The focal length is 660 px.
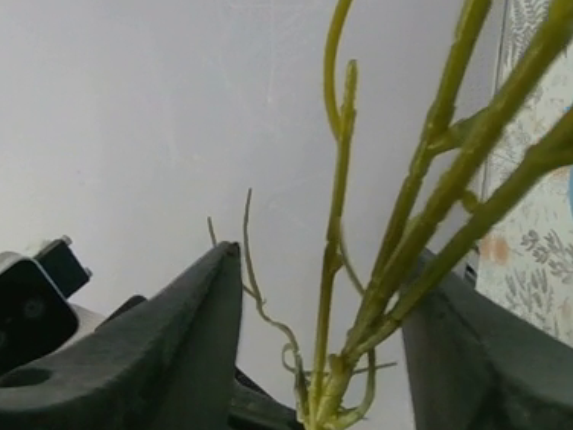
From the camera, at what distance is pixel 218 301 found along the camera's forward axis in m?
0.106

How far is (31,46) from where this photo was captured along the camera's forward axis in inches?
25.28

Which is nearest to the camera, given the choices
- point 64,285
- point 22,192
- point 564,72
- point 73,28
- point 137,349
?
point 137,349

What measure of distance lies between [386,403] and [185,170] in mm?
399

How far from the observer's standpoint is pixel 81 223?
2.335ft

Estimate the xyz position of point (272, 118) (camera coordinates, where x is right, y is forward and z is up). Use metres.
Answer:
(-0.015, 0.701, 0.104)

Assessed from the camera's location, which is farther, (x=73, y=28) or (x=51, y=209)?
(x=51, y=209)

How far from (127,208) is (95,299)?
0.369ft

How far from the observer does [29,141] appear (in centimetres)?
67.4

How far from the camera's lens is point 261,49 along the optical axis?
674 millimetres

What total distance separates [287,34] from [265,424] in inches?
21.73

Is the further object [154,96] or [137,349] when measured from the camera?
[154,96]

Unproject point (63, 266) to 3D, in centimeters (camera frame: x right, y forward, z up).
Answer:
(-9.5, 28.8, -2.1)

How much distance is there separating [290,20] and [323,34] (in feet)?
0.125

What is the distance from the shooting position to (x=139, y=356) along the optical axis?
8.4cm

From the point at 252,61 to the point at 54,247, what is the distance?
431mm

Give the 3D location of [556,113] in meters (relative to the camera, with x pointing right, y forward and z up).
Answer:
(0.220, 0.519, 0.082)

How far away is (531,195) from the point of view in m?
0.568

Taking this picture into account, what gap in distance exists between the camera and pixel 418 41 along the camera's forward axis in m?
0.695

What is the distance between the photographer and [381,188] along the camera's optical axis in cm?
74.8

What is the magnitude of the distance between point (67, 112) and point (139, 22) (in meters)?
0.116

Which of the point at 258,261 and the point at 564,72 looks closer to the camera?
the point at 564,72

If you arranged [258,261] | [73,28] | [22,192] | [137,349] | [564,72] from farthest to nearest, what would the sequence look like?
[258,261] > [22,192] > [73,28] > [564,72] > [137,349]
